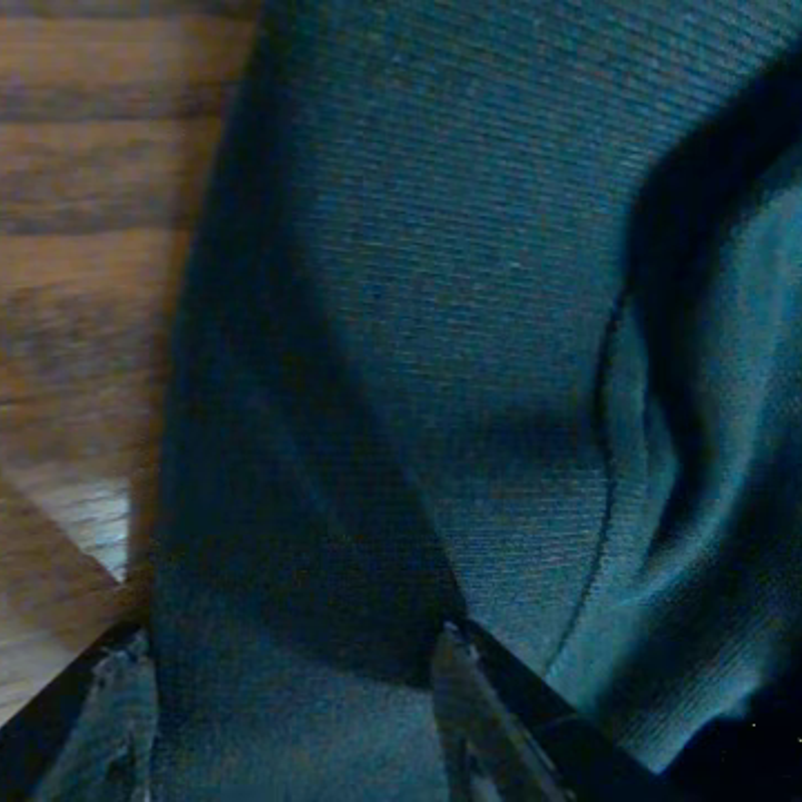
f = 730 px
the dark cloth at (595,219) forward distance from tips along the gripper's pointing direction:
0.8 in
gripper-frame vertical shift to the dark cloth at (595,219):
2.1 in up
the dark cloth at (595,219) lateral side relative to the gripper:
right
